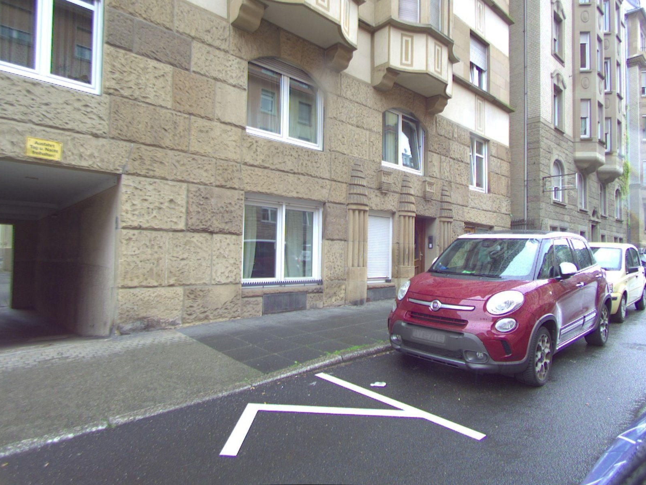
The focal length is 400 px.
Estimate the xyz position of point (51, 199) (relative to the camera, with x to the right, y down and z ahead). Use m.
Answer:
(-6.28, -0.97, 9.05)

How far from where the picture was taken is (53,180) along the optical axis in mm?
6665

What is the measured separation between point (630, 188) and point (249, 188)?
111 feet

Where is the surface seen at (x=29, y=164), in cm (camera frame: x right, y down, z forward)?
(-408, -104, 541)

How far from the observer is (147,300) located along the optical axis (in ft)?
19.7

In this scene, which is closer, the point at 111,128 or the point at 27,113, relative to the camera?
the point at 27,113

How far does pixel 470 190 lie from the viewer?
41.9 feet

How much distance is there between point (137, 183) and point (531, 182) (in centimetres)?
1621

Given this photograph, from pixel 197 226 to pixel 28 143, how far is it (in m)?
2.50

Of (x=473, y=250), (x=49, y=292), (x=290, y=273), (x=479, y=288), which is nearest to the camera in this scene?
(x=479, y=288)

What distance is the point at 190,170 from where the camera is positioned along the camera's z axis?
21.1 feet

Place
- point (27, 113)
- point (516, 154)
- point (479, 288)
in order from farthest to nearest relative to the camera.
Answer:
point (516, 154) → point (27, 113) → point (479, 288)

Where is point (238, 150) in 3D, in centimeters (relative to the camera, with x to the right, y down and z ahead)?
(-149, -156, 704)

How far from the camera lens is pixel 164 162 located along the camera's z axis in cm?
616

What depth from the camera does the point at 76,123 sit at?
5.35 meters

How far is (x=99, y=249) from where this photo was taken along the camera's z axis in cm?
661

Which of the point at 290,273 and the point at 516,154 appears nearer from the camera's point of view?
the point at 290,273

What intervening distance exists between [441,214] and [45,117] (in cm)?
951

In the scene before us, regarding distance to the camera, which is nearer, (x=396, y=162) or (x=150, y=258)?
(x=150, y=258)

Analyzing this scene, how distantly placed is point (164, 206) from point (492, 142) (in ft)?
37.9

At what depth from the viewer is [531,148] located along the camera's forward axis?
17203 millimetres

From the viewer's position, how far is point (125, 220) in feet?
19.0

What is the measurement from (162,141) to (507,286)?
5.21 meters
